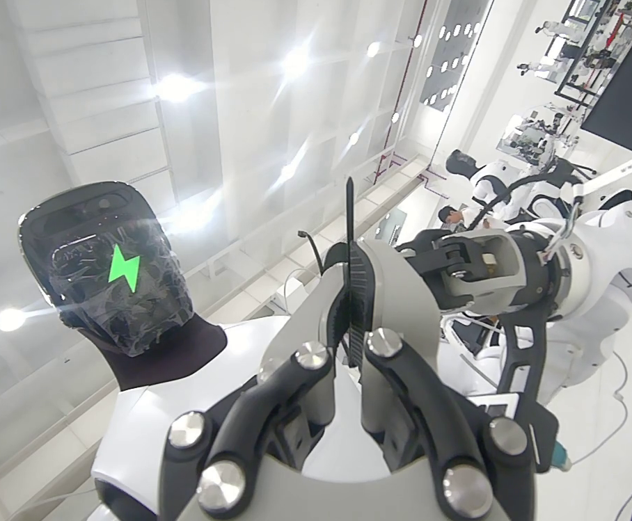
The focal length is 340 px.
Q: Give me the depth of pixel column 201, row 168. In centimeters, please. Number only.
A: 376.5
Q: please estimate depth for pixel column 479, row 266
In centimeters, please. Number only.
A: 18.3
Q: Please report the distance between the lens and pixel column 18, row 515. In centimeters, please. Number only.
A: 267.8
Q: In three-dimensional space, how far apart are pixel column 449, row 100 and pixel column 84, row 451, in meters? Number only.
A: 7.088
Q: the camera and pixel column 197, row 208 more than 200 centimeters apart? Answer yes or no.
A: yes
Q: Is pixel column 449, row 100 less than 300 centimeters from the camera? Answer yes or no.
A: no
